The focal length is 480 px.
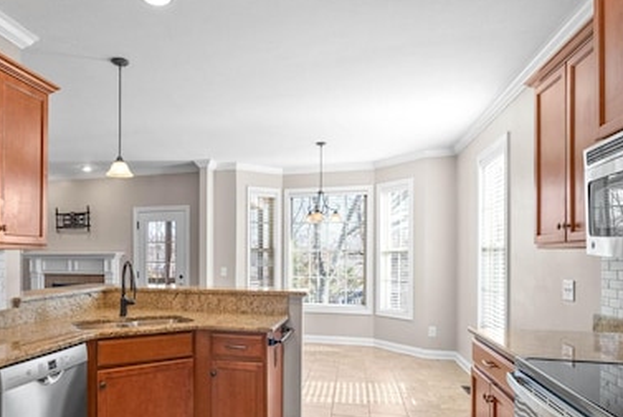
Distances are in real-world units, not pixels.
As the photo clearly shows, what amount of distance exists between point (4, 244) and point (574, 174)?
2.85 m

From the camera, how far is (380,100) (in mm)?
4369

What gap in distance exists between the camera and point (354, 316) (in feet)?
22.7

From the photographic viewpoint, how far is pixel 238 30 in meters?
2.98

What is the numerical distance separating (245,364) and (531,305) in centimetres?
230

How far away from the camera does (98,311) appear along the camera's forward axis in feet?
11.0

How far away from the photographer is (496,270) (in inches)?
189

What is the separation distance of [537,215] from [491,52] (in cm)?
120

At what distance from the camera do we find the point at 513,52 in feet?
11.6

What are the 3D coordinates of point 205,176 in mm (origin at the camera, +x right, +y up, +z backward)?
(-1522, 451, -6739)

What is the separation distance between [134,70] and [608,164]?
2.91 metres

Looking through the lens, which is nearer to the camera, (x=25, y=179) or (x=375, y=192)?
(x=25, y=179)

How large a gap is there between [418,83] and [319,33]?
120 centimetres

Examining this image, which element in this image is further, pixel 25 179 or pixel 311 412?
pixel 311 412

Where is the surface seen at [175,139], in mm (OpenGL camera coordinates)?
(-1588, 791, -5487)

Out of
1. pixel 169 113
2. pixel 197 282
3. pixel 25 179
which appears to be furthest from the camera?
pixel 197 282

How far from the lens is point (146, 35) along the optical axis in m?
2.96

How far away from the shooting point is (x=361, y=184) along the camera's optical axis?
7.05m

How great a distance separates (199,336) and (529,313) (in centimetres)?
256

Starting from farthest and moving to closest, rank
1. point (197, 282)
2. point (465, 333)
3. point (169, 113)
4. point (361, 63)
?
1. point (197, 282)
2. point (465, 333)
3. point (169, 113)
4. point (361, 63)

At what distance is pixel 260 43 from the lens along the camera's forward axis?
3169 millimetres

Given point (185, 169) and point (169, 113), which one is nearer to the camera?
point (169, 113)

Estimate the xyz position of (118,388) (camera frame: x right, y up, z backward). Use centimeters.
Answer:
(-108, -100, -249)
